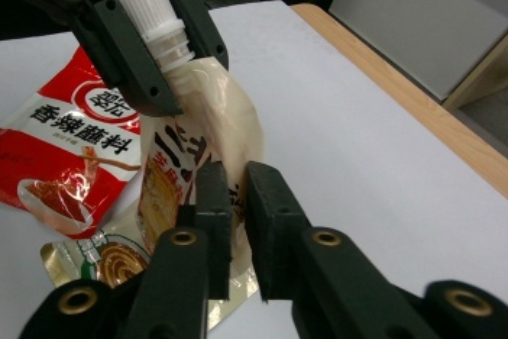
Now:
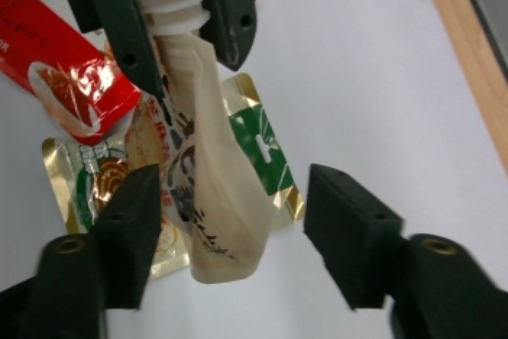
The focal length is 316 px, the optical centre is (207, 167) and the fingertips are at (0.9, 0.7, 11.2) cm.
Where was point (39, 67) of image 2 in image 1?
[27, 183]
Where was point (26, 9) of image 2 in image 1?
[8, 140]
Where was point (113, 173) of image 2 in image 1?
[114, 256]
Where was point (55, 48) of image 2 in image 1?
[39, 164]
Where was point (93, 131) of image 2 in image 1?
[87, 225]
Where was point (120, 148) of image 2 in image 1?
[116, 232]
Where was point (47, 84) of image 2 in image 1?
[36, 196]
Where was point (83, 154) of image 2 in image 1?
[82, 247]
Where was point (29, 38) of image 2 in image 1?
[14, 162]
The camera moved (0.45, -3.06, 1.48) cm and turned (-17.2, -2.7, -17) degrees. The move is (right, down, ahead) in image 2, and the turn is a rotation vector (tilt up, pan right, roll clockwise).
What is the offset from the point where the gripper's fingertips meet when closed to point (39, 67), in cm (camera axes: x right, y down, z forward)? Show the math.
In image 1: (27, 183)
Lens distortion: small
Corrected for the turn = (27, 183) rotated by (17.2, 2.7, 17) degrees = (54, 35)
Parallax in y = 35 - 67 = -32 px
Pixels from centre = 35 - 167 = -132 px
Depth = (focal length × move down - pixels from centre × move ahead) / parallax = (316 × (-3.06) - (-132) × 1.48) / (-32) = (-966.96 - (-195.36)) / (-32) = -771.6 / (-32) = 24.1 cm
Right of the camera = (x - centre x) × depth / focal length = (39 - 207) × 24.1 / 316 = -12.8 cm
Down from the camera = (y - centre y) × depth / focal length = (67 - 167) × 24.1 / 316 = -7.6 cm
From the fingertips = (right, down, depth) - fingertips = (-12.8, -7.6, 24.1) - (0.9, 0.7, 11.2) = (-13.7, -8.3, 12.9) cm
Between the fingers? no
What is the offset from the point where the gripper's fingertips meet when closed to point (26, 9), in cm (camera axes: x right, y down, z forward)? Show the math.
In image 1: (8, 140)
Lens distortion: small
Corrected for the turn = (8, 140) rotated by (17.2, 2.7, 17) degrees = (41, -19)
Parallax in y = -19 - 9 = -28 px
Pixels from centre = -19 - 167 = -186 px
Depth = (focal length × move down - pixels from centre × move ahead) / parallax = (316 × (-3.06) - (-186) × 1.48) / (-28) = (-966.96 - (-275.28)) / (-28) = -691.68 / (-28) = 24.7 cm
Right of the camera ≈ -14.3 cm
Down from the camera ≈ -12.5 cm
From the fingertips = (right, down, depth) - fingertips = (-14.3, -12.5, 24.7) - (0.9, 0.7, 11.2) = (-15.2, -13.2, 13.5) cm
Between the fingers? no
